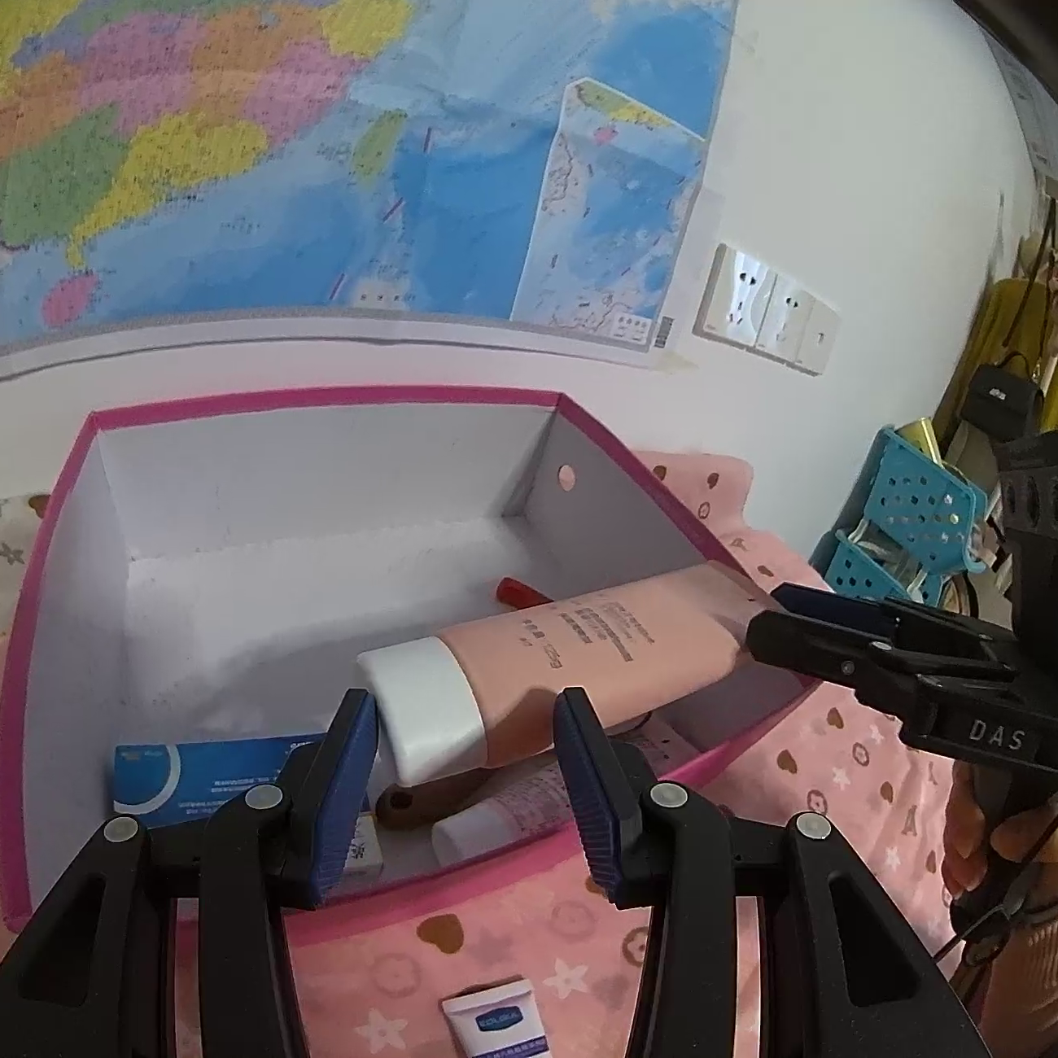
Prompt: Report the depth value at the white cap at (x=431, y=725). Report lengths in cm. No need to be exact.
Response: 12

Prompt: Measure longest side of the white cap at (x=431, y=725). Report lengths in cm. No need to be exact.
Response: 4

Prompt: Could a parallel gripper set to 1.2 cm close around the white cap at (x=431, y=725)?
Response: Nope

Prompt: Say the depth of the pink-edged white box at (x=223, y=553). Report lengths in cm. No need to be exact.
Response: 29

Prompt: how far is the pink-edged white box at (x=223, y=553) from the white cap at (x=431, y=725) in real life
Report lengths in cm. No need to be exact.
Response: 23

